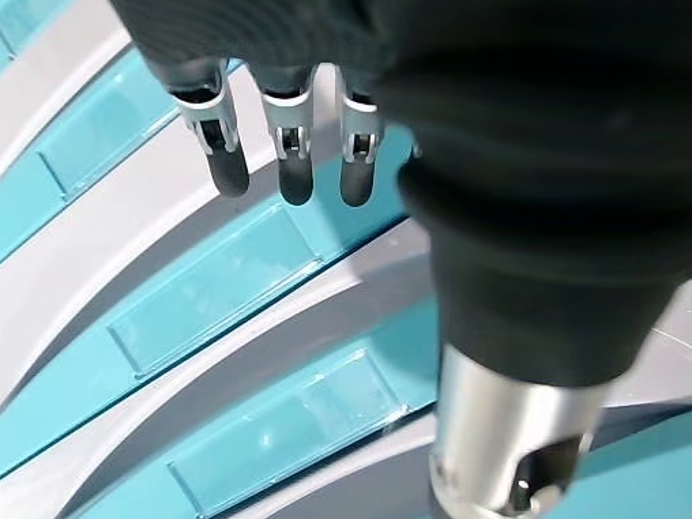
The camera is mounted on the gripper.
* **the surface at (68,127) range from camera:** 22.0 cm
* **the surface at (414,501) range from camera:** 13.7 cm
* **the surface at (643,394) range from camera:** 13.3 cm
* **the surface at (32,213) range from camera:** 21.9 cm
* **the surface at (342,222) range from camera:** 16.4 cm
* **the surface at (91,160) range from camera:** 21.0 cm
